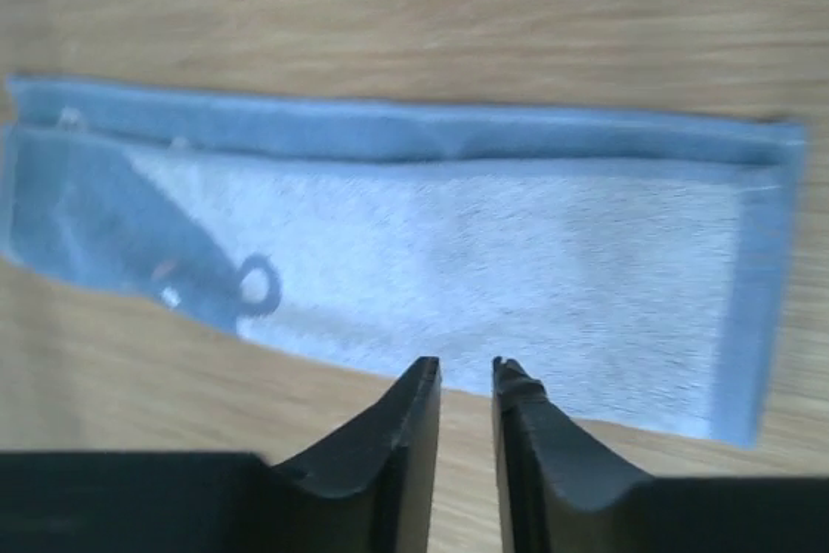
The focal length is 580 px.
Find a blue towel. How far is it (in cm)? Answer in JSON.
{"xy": [599, 246], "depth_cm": 24.1}
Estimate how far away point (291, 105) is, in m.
0.29
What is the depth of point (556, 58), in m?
0.23
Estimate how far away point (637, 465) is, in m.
0.27
